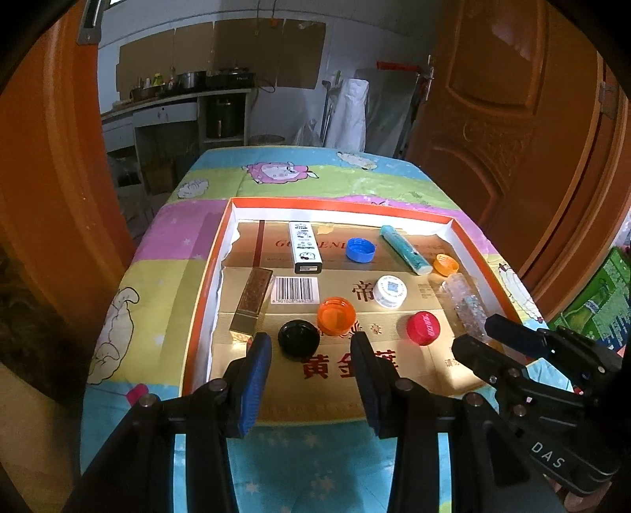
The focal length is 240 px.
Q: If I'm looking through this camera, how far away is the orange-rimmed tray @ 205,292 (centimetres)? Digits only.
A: 17.4
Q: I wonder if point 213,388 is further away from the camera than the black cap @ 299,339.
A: No.
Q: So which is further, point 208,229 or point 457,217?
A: point 457,217
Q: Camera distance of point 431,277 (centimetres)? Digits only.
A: 24.5
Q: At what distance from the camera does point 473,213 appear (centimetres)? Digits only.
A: 66.2
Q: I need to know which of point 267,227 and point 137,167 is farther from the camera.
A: point 137,167
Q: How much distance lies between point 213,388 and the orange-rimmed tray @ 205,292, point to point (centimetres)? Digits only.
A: 11.3
